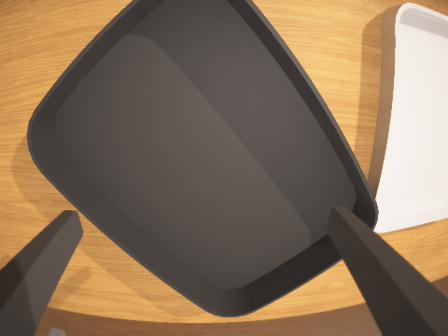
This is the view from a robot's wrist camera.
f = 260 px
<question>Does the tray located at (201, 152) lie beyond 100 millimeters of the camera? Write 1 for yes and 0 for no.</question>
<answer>1</answer>
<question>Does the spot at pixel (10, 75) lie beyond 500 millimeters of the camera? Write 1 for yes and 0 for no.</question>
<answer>0</answer>
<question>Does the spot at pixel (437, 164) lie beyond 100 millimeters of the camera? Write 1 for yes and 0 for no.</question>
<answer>1</answer>
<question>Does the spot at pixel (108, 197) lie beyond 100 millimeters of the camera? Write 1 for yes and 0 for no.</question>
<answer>1</answer>
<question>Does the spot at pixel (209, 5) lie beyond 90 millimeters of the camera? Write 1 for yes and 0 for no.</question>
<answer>1</answer>
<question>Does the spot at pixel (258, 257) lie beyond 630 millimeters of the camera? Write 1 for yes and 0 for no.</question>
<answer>0</answer>
